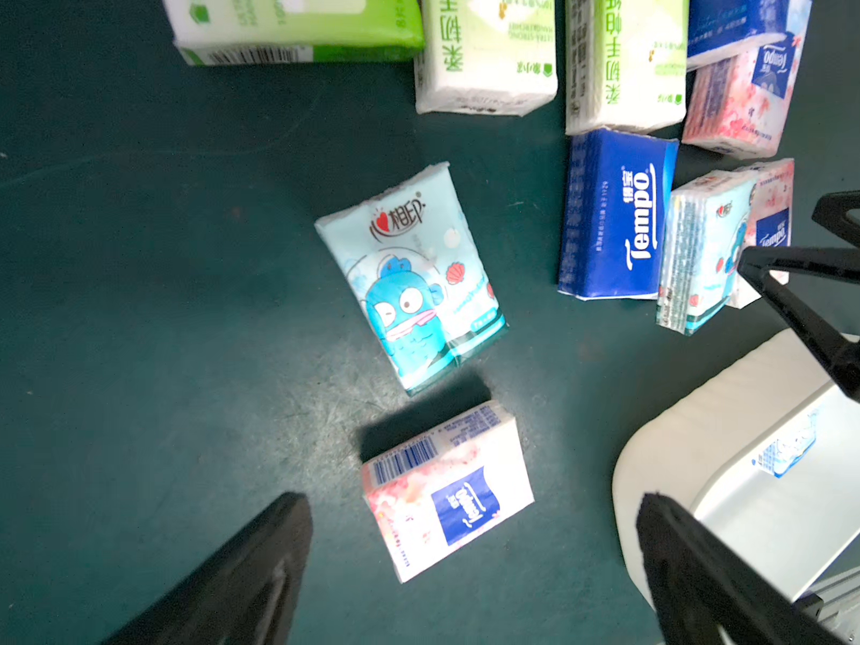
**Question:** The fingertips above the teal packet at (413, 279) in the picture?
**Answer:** No.

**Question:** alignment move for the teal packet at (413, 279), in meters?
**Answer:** Left 0.024 m, up 0.038 m.

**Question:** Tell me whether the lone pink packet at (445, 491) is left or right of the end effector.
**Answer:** Left.

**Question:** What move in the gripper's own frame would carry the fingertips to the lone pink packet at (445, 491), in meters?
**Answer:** Left 0.014 m, down 0.050 m, forward 0.048 m.

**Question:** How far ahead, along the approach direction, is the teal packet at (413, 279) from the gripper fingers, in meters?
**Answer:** 0.063 m.

